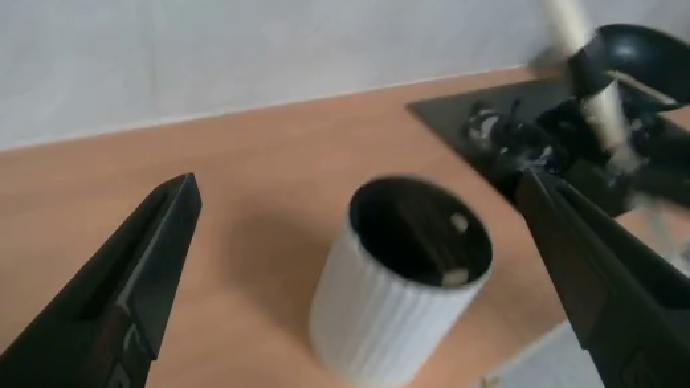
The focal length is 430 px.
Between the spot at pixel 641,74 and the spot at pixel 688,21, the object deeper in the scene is the spot at pixel 688,21.
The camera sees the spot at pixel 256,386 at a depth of 448 mm.
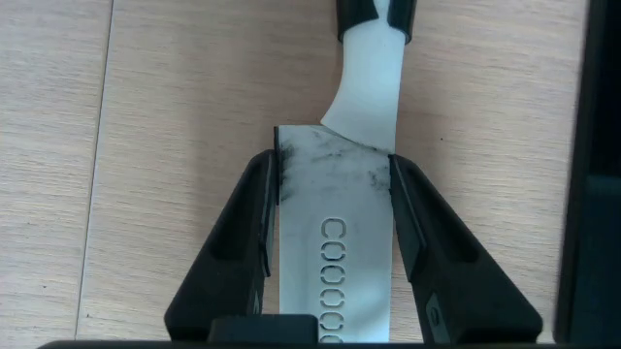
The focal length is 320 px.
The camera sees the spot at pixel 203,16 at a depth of 141 mm.
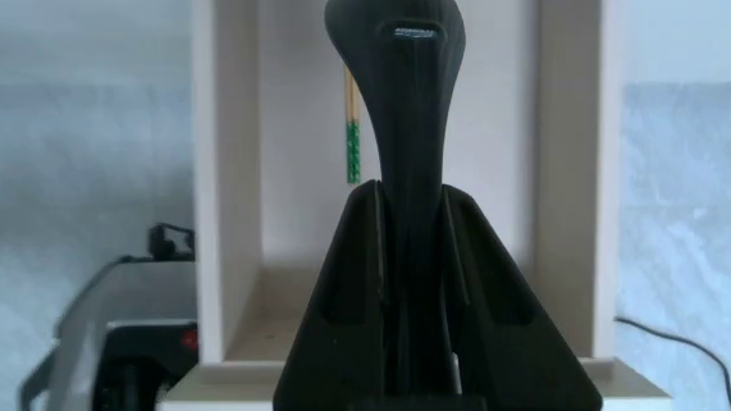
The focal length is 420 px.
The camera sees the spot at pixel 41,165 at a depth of 949 mm.
